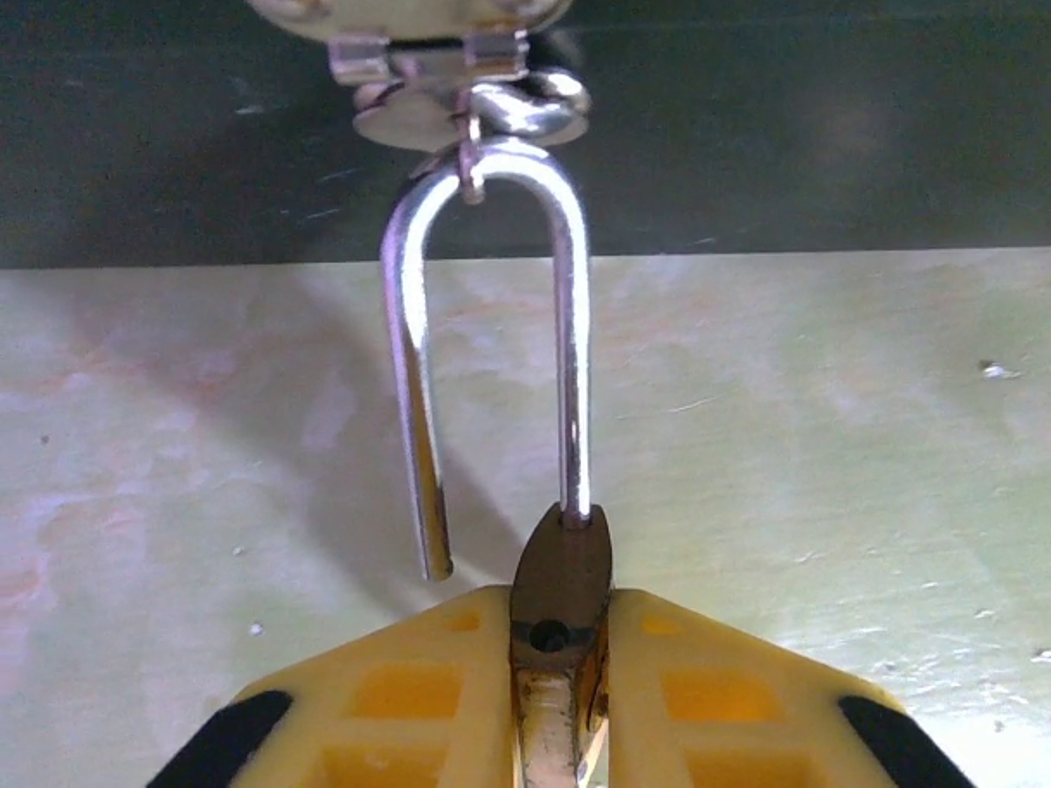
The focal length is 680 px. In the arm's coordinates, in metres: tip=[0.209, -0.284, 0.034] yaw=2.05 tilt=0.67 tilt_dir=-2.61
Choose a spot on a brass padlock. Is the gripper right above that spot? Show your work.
Brass padlock: pixel (562, 584)
Spot straight below the gripper: (560, 584)
Error right in the picture ≈ 0.000 m
Error up in the picture ≈ 0.001 m
Picture right, in the arm's axes = (cos(yaw), sin(yaw)) = (cos(2.05), sin(2.05)) = (-0.461, 0.887)
Picture up, in the arm's axes = (-sin(yaw), cos(yaw)) = (-0.887, -0.461)
Move = error right × picture right + error up × picture up = 0.000 × (-0.461, 0.887) + 0.001 × (-0.887, -0.461) = (-0.001, 0.000) m
Goal = tip + move = (0.209, -0.284) + (-0.001, 0.000) = (0.208, -0.284) m
Distance to move = √((-0.001)² + 0.000²) = 0.001 m
Lined up (within 0.02 m)? 0.001 < 0.02, so yes
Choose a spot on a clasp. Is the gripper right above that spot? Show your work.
Clasp: pixel (453, 94)
Spot straight below the gripper: (560, 584)
Error right in the picture ≈ -0.010 m
Error up in the picture ≈ 0.050 m
Picture right, in the arm's axes = (cos(yaw), sin(yaw)) = (cos(2.05), sin(2.05)) = (-0.461, 0.887)
Picture up, in the arm's axes = (-sin(yaw), cos(yaw)) = (-0.887, -0.461)
Move = error right × picture right + error up × picture up = -0.010 × (-0.461, 0.887) + 0.050 × (-0.887, -0.461) = (-0.040, -0.032) m
Goal = tip + move = (0.209, -0.284) + (-0.040, -0.032) = (0.169, -0.316) m
Distance to move = √((-0.040)² + (-0.032)²) = 0.051 m
Lined up (within 0.02 m)? 0.051 ≥ 0.02, so no
